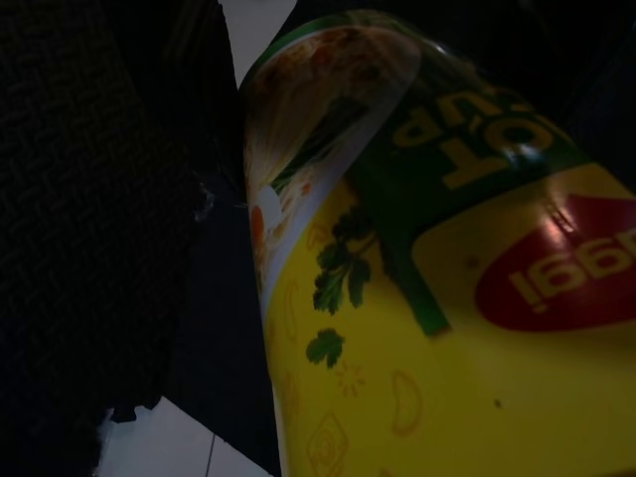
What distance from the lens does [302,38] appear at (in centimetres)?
8.8

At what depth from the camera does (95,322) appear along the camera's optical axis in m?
0.49

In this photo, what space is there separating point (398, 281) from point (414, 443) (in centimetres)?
2.3

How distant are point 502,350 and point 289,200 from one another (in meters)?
0.04

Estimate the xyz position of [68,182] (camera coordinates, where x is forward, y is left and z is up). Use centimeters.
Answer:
(44.0, 28.1, 7.3)

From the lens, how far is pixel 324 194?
0.06m

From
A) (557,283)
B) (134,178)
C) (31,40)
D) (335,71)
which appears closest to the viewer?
(557,283)

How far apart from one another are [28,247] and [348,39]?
450 millimetres

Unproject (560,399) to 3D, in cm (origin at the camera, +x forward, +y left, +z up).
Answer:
(4.7, -2.9, -1.8)

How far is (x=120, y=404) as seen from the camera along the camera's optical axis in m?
0.58

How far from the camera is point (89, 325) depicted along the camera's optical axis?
0.49m

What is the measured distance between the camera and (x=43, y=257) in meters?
0.42

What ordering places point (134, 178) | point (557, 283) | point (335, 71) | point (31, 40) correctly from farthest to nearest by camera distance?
point (134, 178), point (31, 40), point (335, 71), point (557, 283)

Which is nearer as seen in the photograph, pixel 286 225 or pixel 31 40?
pixel 286 225

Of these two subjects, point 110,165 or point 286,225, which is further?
point 110,165

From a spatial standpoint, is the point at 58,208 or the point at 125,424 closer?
the point at 58,208

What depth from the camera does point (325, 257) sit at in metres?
0.06

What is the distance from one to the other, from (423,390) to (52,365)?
0.52 m

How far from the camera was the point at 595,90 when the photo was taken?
0.213ft

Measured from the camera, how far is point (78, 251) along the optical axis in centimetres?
45.9

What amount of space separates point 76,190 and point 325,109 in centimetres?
47.4

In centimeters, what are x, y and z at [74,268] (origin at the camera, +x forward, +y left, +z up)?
(45.7, 28.5, -2.6)

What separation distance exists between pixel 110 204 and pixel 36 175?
3.76 inches
